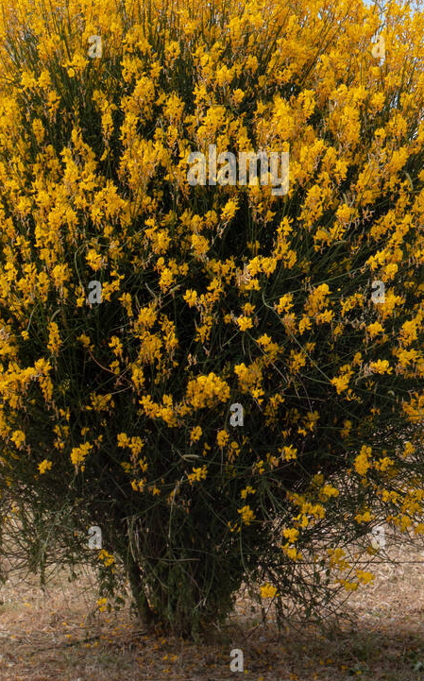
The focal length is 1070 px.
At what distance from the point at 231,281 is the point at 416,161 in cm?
112

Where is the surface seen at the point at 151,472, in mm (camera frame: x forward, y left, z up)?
(4991, 274, -595)

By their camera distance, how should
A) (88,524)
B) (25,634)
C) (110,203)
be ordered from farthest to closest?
(25,634), (88,524), (110,203)

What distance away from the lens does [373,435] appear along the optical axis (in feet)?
16.2

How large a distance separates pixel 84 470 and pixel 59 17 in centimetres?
218

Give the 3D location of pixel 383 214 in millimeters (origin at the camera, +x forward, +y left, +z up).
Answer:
(4832, -781, 568)

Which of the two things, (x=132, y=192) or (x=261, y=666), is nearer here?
(x=132, y=192)

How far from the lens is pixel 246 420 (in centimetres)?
483

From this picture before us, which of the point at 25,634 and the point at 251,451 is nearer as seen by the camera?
the point at 251,451

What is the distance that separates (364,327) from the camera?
451 centimetres

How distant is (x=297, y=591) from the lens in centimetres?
585

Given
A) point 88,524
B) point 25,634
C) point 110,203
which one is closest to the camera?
point 110,203

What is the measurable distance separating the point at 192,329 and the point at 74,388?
58 centimetres

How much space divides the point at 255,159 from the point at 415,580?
414 cm

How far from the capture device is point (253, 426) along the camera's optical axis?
483 cm

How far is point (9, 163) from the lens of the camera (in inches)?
191

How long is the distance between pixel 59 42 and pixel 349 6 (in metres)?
1.41

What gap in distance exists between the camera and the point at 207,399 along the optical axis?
4.59 metres

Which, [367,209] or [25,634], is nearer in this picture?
[367,209]

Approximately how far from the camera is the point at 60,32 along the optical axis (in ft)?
16.4

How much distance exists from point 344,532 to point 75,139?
2.24 metres

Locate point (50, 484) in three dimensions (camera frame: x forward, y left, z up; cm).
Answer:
(510, 75, -66)

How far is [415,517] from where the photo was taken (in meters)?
5.49
